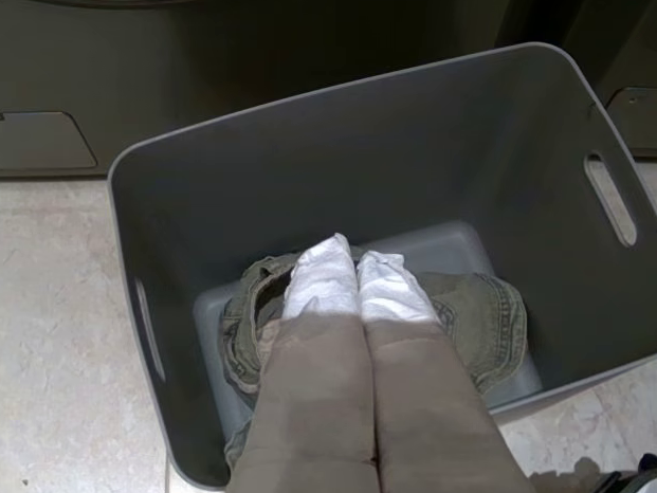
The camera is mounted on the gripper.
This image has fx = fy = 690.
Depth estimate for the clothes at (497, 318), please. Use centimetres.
72.2 cm
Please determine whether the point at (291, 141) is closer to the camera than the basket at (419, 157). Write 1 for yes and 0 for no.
1
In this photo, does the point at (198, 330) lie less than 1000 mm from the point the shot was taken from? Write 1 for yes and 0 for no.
1
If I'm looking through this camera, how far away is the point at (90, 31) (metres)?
0.577 m
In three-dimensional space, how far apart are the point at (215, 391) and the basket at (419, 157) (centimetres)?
31.5 cm
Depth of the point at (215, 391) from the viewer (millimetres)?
710 mm
